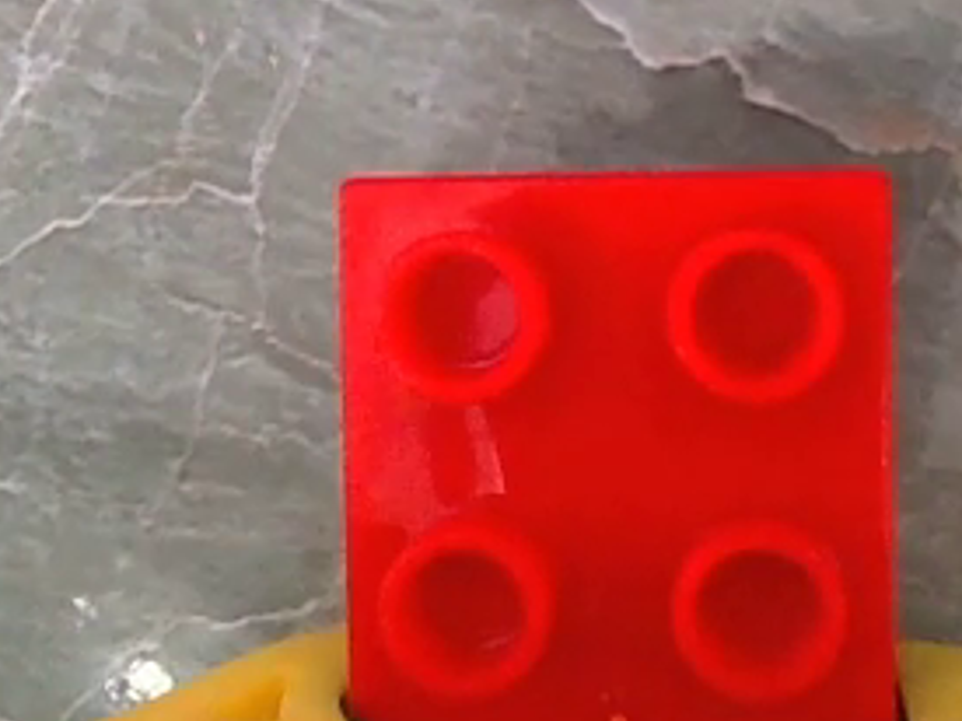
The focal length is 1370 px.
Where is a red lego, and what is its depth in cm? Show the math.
Position in the image: (620, 561)
Endpoints: (351, 620), (890, 611)
Size in pixels = √((890 - 351)² + (620 - 611)²) = 539 px
Actual size ≈ 3.1 cm
Distance from the camera = focal length · actual size / size in pixels = 1370 · 3.1 / 539 = 7.9 cm
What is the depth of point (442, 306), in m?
0.078
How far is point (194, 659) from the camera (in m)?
0.099
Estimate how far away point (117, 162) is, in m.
0.099
